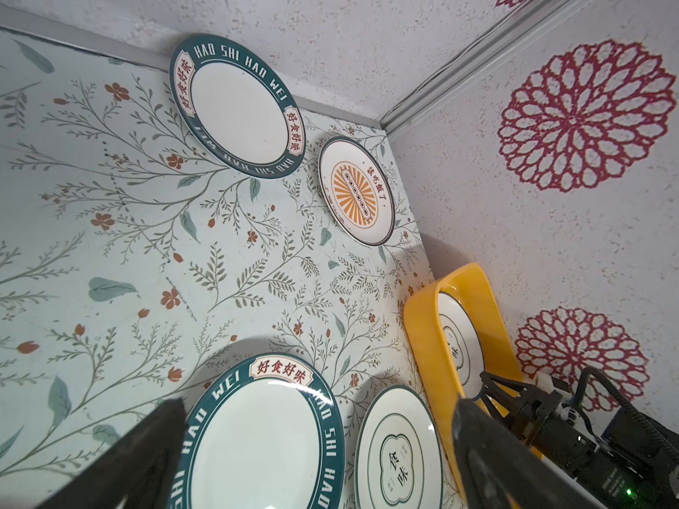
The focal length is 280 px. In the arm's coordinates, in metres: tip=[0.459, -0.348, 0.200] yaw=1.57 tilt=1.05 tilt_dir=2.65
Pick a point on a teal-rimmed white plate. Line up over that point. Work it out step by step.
Teal-rimmed white plate: pixel (399, 467)
Where the gripper would land: (162, 398)
Offset right in the image ≈ 0.308 m
Offset up in the image ≈ -0.089 m
Image right, in the arm's axes = (cos(yaw), sin(yaw)) = (cos(1.57), sin(1.57)) = (0.001, 1.000)
Image up, in the arm's axes = (-sin(yaw), cos(yaw)) = (-1.000, 0.001)
Move = offset right · image right + offset up · image up = 0.308 · (0.001, 1.000) + (-0.089) · (-1.000, 0.001) = (0.089, 0.308) m
Target = tip + move = (0.459, -0.348) + (0.089, 0.308) = (0.548, -0.040) m
Length of the move = √(0.089² + 0.308²) = 0.321 m
Lined up already (within 0.02 m)? 0.321 ≥ 0.02, so no
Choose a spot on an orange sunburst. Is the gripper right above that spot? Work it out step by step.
Orange sunburst: pixel (354, 193)
Where the gripper would land: (162, 398)
Offset right in the image ≈ 0.236 m
Offset up in the image ≈ 0.281 m
Image right, in the arm's axes = (cos(yaw), sin(yaw)) = (cos(1.57), sin(1.57)) = (0.001, 1.000)
Image up, in the arm's axes = (-sin(yaw), cos(yaw)) = (-1.000, 0.001)
Move = offset right · image right + offset up · image up = 0.236 · (0.001, 1.000) + 0.281 · (-1.000, 0.001) = (-0.281, 0.236) m
Target = tip + move = (0.459, -0.348) + (-0.281, 0.236) = (0.178, -0.112) m
Length of the move = √((-0.281)² + 0.236²) = 0.367 m
Lined up (within 0.02 m)? 0.367 ≥ 0.02, so no
